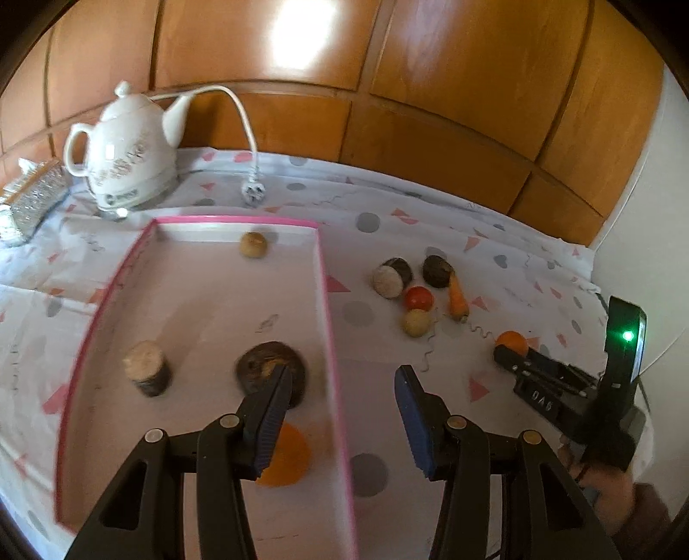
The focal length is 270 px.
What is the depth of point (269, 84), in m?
0.311
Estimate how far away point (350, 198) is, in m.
0.381
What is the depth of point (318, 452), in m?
0.149
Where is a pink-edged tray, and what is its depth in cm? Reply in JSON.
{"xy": [185, 290], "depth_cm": 20.9}
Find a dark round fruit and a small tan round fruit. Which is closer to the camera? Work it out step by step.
Dark round fruit: at (436, 269), depth ≈ 29.2 cm
Small tan round fruit: at (252, 244), depth ≈ 23.9 cm
Depths: 23.9 < 29.2
Closer: small tan round fruit
